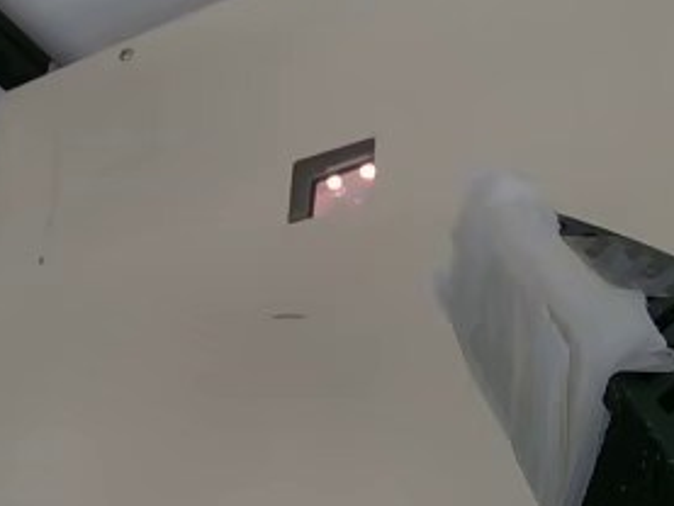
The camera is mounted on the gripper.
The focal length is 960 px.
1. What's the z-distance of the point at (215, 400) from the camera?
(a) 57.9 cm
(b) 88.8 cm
(a)
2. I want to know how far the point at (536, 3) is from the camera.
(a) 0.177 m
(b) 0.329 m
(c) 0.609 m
(c)
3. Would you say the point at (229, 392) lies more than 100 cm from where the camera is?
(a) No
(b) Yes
(a)
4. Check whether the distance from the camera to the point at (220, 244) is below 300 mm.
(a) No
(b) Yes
(a)
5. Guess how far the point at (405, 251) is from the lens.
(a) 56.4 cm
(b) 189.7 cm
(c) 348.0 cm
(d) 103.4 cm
(a)
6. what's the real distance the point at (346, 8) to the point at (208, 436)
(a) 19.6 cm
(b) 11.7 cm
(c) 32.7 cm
(c)
